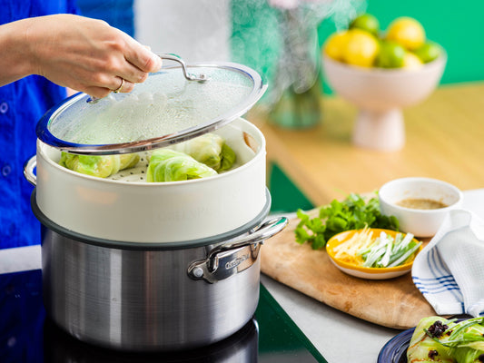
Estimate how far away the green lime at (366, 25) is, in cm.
269.4
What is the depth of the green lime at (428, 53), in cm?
267.7
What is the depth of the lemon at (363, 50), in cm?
261.7
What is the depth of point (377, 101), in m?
2.659
